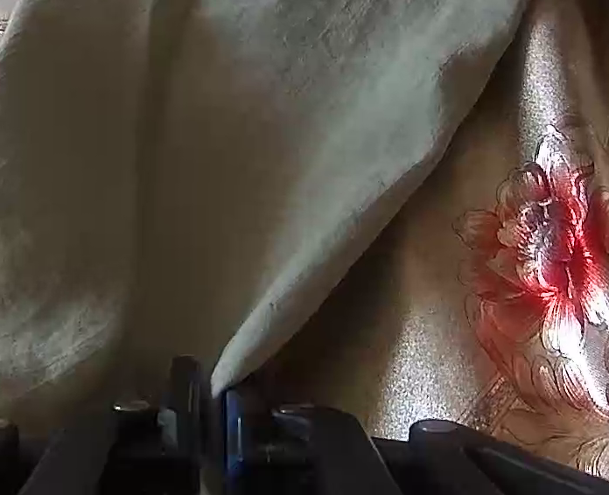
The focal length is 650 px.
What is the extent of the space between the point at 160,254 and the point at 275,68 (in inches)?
2.63

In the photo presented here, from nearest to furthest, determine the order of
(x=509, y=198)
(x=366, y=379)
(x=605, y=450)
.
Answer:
(x=605, y=450) < (x=366, y=379) < (x=509, y=198)

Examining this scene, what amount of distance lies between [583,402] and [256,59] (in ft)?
0.43

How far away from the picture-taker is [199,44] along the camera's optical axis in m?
0.19

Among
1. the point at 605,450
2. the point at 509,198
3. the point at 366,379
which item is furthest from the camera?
the point at 509,198

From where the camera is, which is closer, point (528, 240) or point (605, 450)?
point (605, 450)

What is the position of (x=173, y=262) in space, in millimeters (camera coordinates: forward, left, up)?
(162, 33, -4)

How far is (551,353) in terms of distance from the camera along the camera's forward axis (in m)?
0.15

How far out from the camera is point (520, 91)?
7.28 inches

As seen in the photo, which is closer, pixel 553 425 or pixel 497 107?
pixel 553 425

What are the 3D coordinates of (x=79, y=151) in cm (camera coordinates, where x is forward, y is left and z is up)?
(16.4, 5.9, 2.5)

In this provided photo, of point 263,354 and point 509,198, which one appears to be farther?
point 509,198

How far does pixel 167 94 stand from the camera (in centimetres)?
18.2

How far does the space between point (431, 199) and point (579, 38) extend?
0.08 metres

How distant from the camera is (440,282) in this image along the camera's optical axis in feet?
0.53

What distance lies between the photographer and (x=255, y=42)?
0.630 feet

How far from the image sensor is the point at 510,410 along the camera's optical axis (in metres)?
0.14

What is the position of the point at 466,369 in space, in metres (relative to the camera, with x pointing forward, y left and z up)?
(0.150, -0.039, -0.029)

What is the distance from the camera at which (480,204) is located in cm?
17.5

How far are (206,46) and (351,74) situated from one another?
45 millimetres

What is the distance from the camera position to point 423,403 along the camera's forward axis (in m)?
0.14

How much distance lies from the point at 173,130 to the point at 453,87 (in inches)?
3.13

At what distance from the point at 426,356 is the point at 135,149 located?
9.3 centimetres
